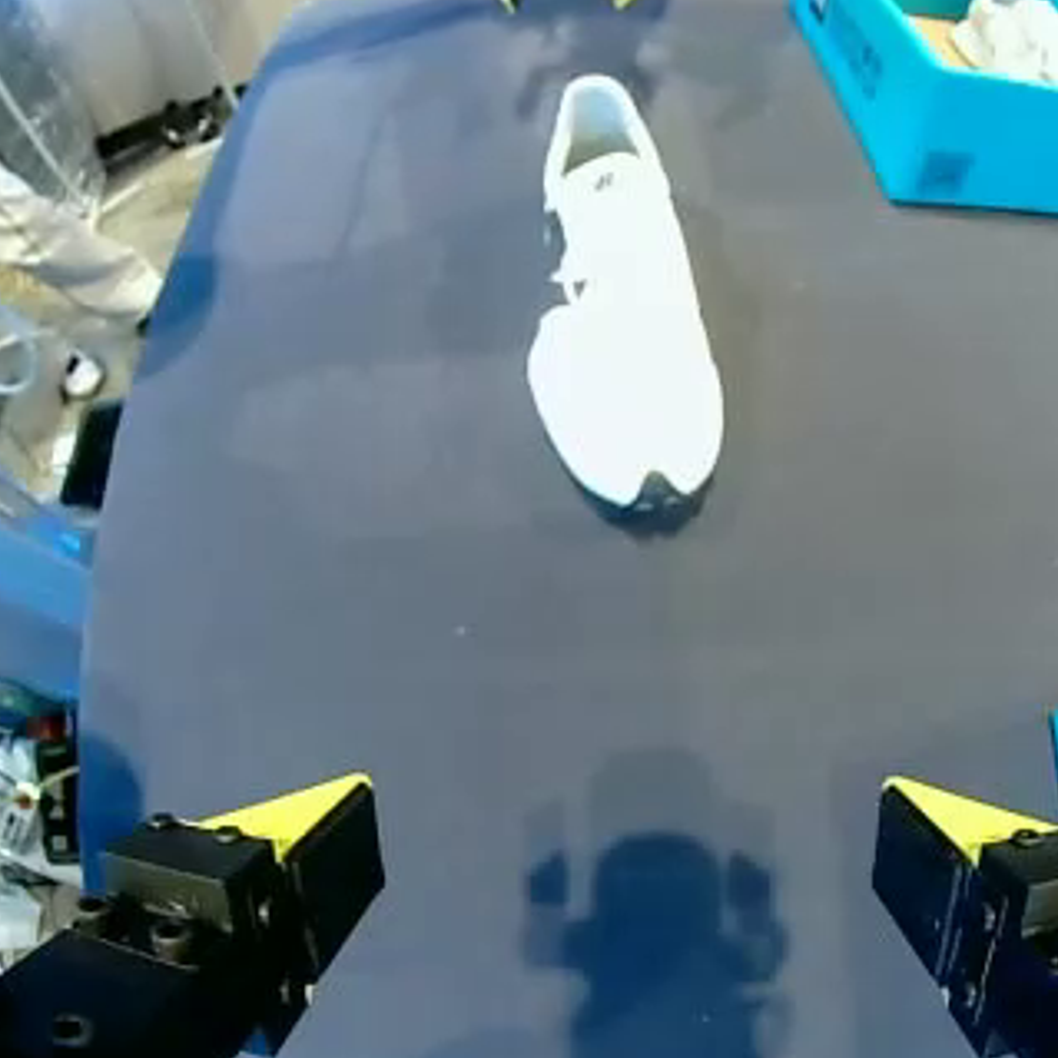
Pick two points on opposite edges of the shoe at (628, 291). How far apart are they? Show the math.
Physical size ~ 8.3 cm
Opposite edges: (548, 312), (690, 276)
Size in pixels = sqrt((690 - 548)**2 + (312 - 276)**2) = 146 px
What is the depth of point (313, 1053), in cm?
30.0
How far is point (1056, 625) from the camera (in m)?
0.376
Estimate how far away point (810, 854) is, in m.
0.340
